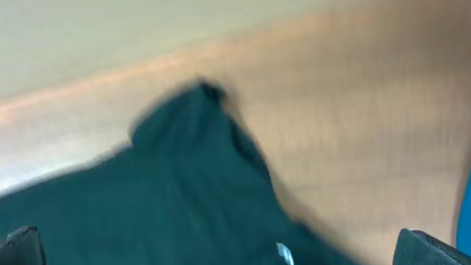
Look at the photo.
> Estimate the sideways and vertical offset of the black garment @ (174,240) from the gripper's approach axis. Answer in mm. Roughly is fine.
It's 58 millimetres left and 220 millimetres down.
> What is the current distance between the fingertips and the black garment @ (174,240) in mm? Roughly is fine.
Around 323 millimetres to the black garment.
